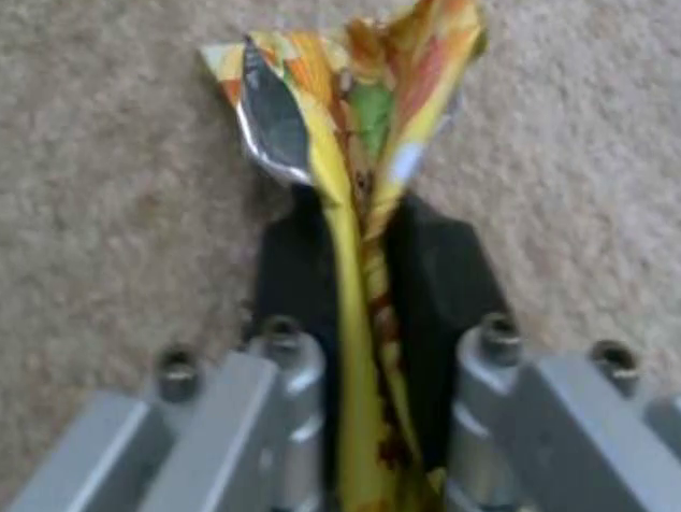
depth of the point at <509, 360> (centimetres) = 8.9
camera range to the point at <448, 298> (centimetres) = 9.7
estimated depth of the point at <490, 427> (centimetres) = 8.9
